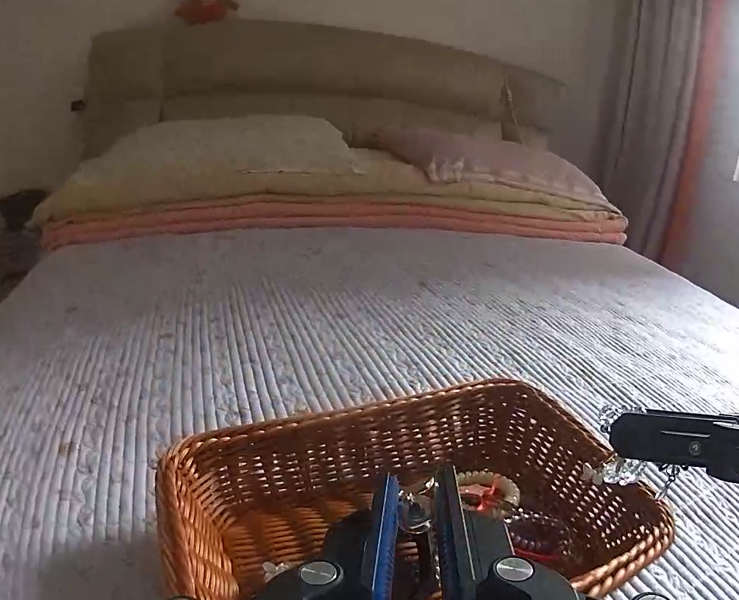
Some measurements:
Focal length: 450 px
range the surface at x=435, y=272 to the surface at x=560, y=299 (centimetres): 23
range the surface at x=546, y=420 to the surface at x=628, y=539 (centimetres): 11
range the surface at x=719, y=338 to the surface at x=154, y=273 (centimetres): 107
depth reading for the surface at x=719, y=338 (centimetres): 71
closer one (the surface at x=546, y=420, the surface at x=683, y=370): surface at x=546, y=420
